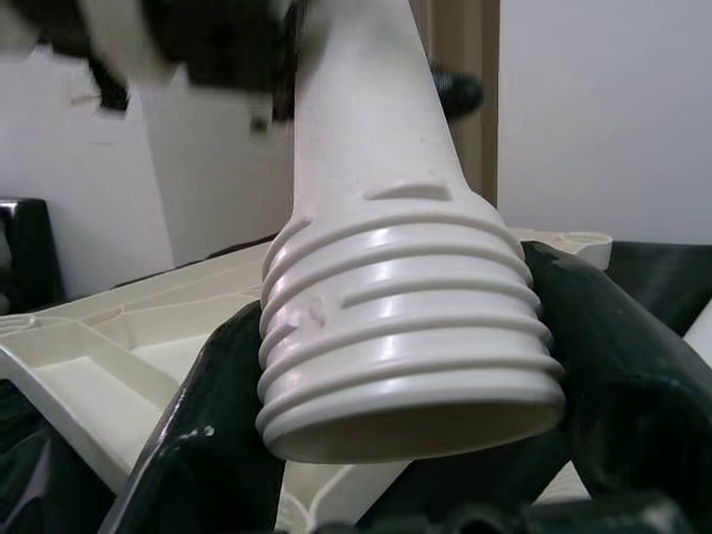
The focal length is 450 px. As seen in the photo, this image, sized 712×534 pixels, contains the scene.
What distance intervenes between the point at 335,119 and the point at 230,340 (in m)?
0.04

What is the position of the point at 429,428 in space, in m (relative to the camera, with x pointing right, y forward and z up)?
(0.010, 0.064, -0.024)

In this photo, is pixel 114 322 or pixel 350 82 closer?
pixel 350 82

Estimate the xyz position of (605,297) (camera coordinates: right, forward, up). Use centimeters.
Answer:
(3.7, 6.6, -0.5)

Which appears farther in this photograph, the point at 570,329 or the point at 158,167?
the point at 158,167

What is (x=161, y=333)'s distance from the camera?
362 mm

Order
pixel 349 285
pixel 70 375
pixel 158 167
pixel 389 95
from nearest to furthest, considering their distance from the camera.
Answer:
pixel 349 285 → pixel 389 95 → pixel 70 375 → pixel 158 167

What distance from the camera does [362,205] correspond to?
69 millimetres

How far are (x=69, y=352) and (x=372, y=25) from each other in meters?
0.33

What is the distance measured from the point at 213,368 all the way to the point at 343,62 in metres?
0.07

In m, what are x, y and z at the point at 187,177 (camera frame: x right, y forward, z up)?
(-0.317, 0.839, 0.158)

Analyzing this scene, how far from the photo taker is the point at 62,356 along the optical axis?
0.32m

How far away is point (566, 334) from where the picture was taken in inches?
2.63

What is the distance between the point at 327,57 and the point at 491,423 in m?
0.08

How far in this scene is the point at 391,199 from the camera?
6.9cm

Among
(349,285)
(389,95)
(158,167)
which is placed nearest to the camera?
(349,285)

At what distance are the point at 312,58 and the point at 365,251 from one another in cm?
6.2

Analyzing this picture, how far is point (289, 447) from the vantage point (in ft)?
0.21

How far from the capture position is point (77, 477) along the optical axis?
0.809 feet

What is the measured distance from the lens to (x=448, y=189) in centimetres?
7.0

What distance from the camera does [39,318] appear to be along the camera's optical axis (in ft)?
1.08

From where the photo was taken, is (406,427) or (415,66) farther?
(415,66)

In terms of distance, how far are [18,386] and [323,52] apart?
30.7 cm
